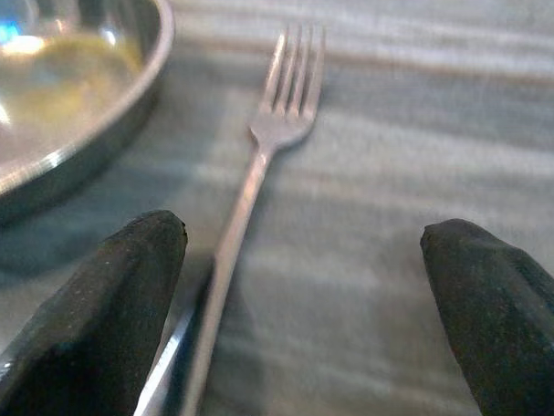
the depth at the spot at 374,306?
9.7 cm.

The spot at 130,314 nearer to the lens than the spot at 339,369?
Yes.

How far does the camera sit from the spot at 44,329?
5.6 cm.

